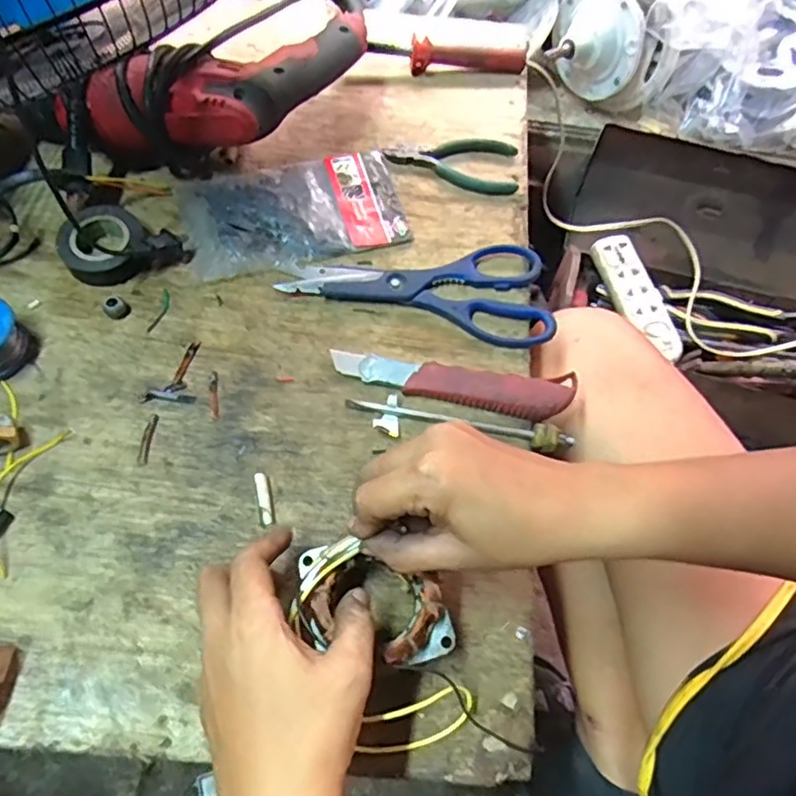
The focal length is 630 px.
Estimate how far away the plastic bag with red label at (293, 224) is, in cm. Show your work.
Opposite edges: (187, 233), (398, 197)
Actual size across the line of sight ≈ 17.1 cm
Size in pixels = √((398 - 187)² + (233 - 197)²) = 214 px
Distance = focal length × actual size / size in pixels = 630 × 17.1 / 214 = 50.3 cm
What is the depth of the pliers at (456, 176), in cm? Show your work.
Opposite edges: (382, 154), (517, 154)
Actual size across the line of sight ≈ 11.5 cm
Size in pixels = 517 - 382 = 135 px
Distance = focal length × actual size / size in pixels = 630 × 11.5 / 135 = 53.7 cm
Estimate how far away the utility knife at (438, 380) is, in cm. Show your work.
Opposite edges: (335, 370), (573, 399)
Actual size across the line of sight ≈ 16.9 cm
Size in pixels = √((573 - 335)² + (399 - 370)²) = 240 px
Distance = focal length × actual size / size in pixels = 630 × 16.9 / 240 = 44.4 cm
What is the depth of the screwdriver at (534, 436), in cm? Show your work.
Opposite edges: (344, 402), (572, 446)
Actual size across the line of sight ≈ 15.9 cm
Size in pixels = √((572 - 344)² + (446 - 402)²) = 232 px
Distance = focal length × actual size / size in pixels = 630 × 15.9 / 232 = 43.2 cm
